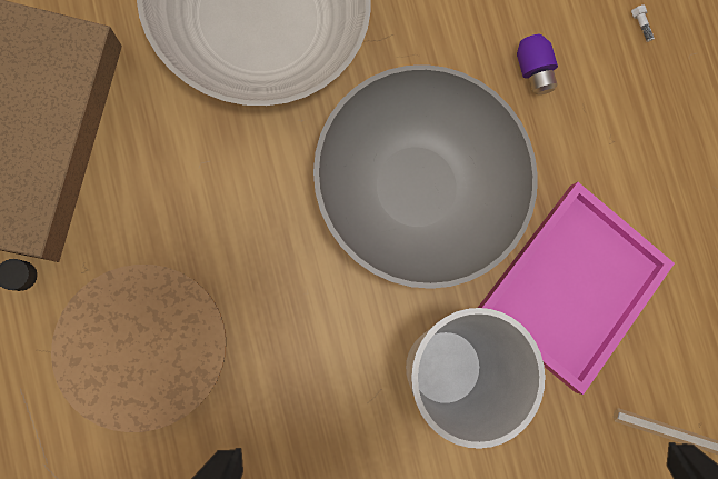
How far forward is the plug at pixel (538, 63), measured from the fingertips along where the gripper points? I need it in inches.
13.1 in

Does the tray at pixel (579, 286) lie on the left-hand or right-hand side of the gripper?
Right

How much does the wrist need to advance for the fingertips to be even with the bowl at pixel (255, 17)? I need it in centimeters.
33.6 cm

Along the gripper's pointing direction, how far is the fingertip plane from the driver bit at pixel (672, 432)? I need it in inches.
10.3 in

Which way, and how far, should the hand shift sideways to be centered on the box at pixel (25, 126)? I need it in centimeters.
Left: 21.5 cm

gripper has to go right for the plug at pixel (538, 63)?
Yes

